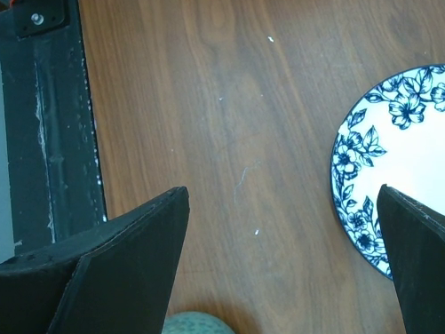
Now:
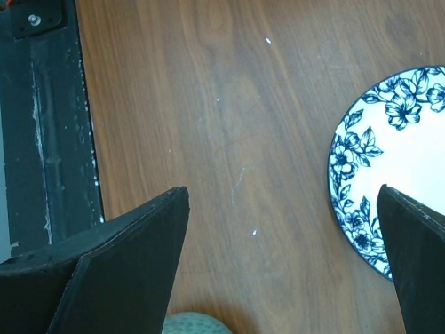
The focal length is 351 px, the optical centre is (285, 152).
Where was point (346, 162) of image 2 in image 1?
[349, 161]
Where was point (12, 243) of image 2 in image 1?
[16, 242]
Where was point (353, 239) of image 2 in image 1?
[356, 239]
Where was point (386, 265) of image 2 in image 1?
[388, 265]
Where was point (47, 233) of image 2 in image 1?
[50, 231]
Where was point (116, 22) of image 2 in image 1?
[119, 21]
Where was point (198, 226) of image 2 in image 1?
[200, 225]
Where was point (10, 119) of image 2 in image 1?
[13, 118]
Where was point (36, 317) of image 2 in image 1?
on the gripper
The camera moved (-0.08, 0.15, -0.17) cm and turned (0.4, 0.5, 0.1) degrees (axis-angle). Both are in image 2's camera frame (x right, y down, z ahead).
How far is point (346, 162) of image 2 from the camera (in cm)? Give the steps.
Match in image 1: (349, 161)
Lens distortion: small
With the camera's turn undone = (349, 161) rotated by (-0.4, -0.5, -0.1) degrees = (346, 163)
Disparity in y = 163 - 162 = 1 px, too small to triangulate
Depth by eye: about 34.2 cm
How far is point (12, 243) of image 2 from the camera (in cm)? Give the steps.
Match in image 1: (16, 242)
Lens distortion: small
With the camera's turn undone = (16, 242) rotated by (-0.4, -0.5, -0.1) degrees = (11, 246)
Disparity in y = 246 - 243 = 3 px, too small to triangulate
Depth by eye: about 38.6 cm
